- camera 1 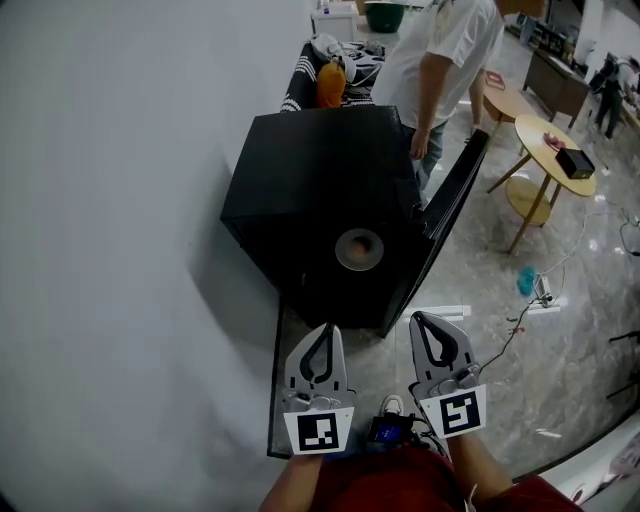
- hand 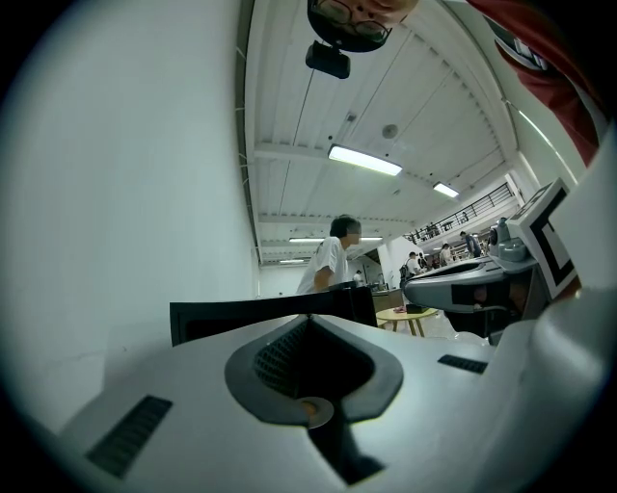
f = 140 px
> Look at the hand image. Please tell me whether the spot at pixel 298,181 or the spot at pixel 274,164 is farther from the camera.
The spot at pixel 298,181
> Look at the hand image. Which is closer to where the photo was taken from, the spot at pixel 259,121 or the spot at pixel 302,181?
The spot at pixel 259,121
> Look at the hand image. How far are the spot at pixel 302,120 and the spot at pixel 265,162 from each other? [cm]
~98 centimetres
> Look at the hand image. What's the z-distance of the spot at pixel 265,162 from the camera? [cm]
~231 centimetres
